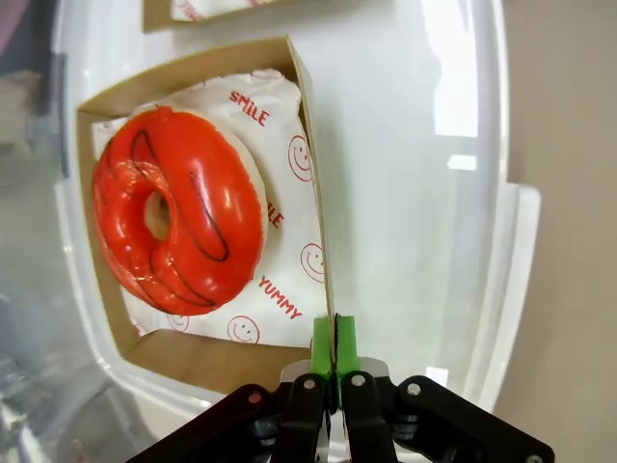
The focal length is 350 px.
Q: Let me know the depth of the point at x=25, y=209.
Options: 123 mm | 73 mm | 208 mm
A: 208 mm
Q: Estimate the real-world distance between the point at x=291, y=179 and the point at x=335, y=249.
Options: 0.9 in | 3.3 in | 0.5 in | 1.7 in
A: 1.7 in
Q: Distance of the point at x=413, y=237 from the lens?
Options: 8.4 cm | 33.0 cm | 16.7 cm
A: 16.7 cm
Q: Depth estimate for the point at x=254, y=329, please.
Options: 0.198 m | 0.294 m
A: 0.198 m
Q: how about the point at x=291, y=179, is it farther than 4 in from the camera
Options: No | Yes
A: Yes
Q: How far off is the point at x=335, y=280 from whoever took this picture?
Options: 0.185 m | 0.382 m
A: 0.185 m
